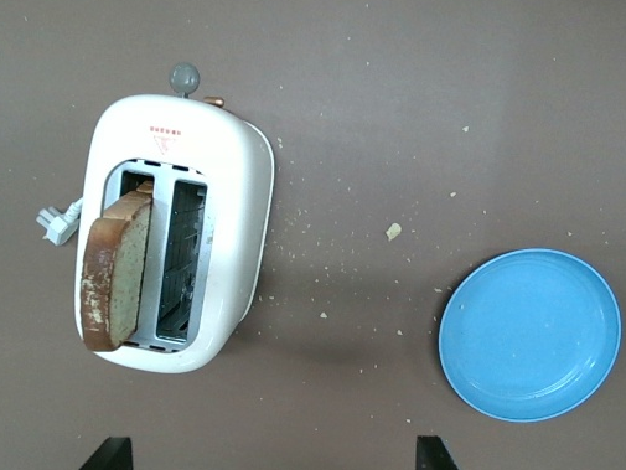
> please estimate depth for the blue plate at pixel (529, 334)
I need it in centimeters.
Its depth is about 53.6 cm.
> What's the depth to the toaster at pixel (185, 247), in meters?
0.423 m or so.
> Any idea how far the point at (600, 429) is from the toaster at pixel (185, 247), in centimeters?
About 52.0 cm apart.
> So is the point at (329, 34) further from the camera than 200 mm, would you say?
Yep
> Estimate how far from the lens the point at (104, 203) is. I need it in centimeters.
The camera is 36.9 cm from the point at (104, 203).
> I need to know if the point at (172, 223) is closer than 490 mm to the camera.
Yep
